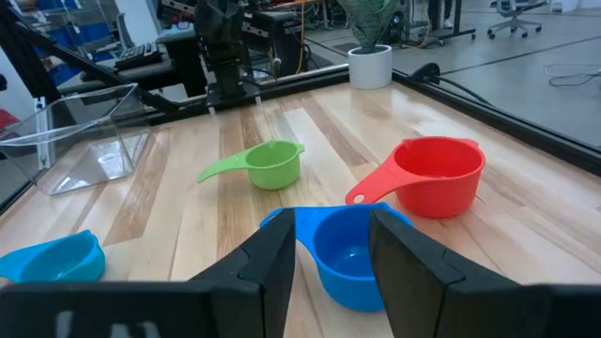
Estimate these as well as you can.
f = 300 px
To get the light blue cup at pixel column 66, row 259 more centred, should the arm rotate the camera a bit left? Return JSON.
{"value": "yes"}
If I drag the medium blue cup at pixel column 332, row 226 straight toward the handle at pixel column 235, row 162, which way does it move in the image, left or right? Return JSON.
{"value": "left"}
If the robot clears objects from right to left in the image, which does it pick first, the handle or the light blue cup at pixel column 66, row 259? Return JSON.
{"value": "the handle"}
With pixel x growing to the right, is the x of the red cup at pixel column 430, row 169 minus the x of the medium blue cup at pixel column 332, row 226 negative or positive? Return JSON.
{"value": "positive"}
